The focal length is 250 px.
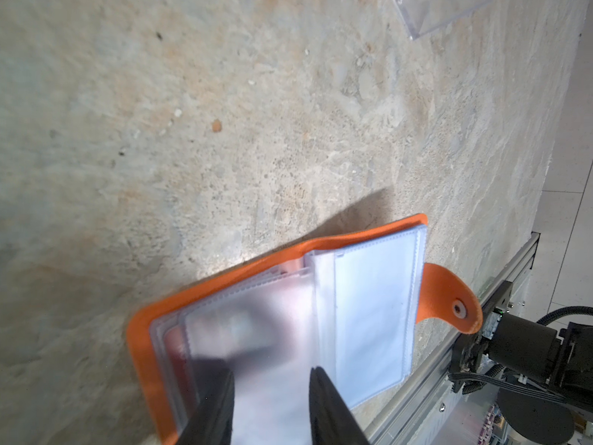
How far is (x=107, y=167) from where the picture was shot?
0.062 m

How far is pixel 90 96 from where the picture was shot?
0.058 m

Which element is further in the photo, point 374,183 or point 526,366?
point 526,366

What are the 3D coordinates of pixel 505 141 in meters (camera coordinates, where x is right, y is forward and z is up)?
(0.220, 0.298, 0.080)

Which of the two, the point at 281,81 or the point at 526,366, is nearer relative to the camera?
the point at 281,81

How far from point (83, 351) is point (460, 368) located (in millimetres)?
376

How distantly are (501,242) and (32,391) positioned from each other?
486 millimetres

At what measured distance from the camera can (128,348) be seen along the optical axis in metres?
0.071

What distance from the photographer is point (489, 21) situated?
0.210m

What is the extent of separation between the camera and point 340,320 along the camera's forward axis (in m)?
0.122

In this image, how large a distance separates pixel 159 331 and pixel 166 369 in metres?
0.014

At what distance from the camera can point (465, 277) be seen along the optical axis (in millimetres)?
304

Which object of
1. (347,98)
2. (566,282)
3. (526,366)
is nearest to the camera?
(347,98)

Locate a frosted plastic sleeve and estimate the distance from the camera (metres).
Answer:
[274,328], 0.101 metres

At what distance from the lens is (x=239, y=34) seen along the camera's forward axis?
3.20 inches

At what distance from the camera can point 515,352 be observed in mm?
332

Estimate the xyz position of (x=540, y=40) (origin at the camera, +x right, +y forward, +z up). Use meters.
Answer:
(0.252, 0.304, 0.176)

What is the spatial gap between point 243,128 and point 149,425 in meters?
0.102
